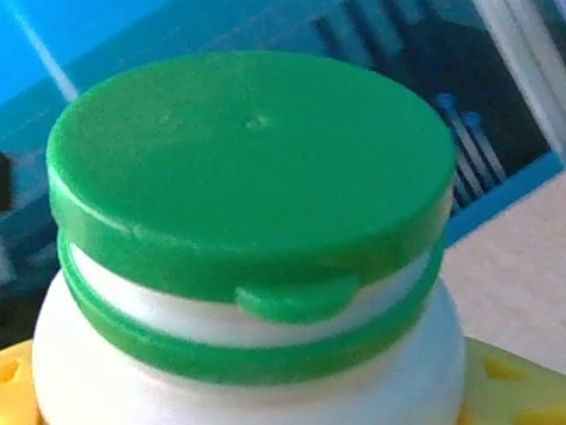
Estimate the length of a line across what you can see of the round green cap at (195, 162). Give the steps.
Actual size ≈ 3.8 cm
Opposite edges: (54, 126), (443, 225)
Apparent size = sqrt((443 - 54)^2 + (225 - 126)^2) = 401 px
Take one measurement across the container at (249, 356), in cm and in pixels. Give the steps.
Actual size ≈ 4.4 cm
Opposite edges: (50, 293), (447, 293)
Apparent size = 447 - 50 = 397 px
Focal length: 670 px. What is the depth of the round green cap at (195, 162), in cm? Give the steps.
Distance = focal length * actual size / apparent size = 670 * 3.8 / 401 = 6.3 cm
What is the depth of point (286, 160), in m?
0.061
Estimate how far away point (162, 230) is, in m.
0.053
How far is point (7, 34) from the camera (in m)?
0.741
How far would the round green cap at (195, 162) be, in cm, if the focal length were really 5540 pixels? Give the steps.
Distance = focal length * actual size / apparent size = 5540 * 3.8 / 401 = 52.5 cm
